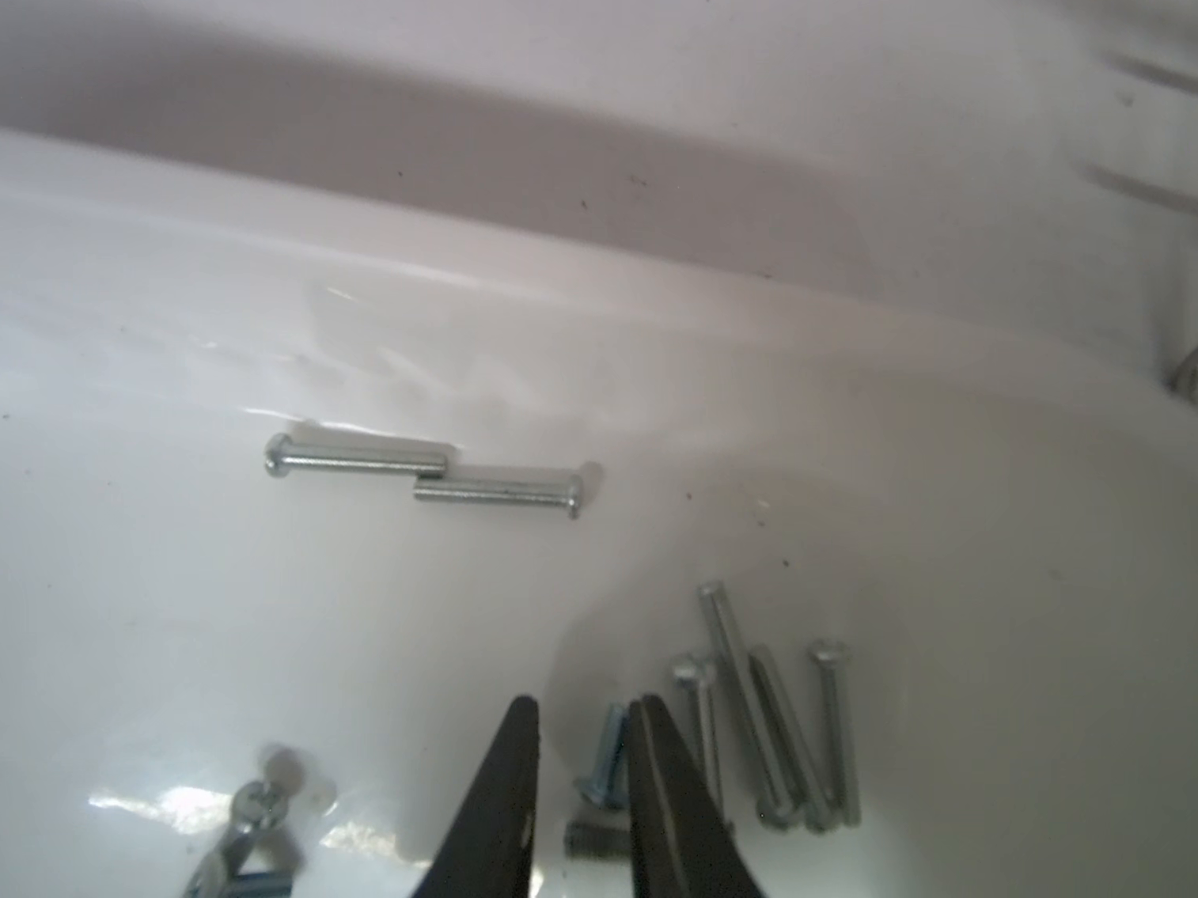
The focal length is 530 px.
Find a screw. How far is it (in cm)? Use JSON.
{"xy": [286, 454], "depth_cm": 10.4}
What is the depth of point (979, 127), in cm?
12.4
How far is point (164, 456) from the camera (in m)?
0.103
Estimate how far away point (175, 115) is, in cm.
10.9
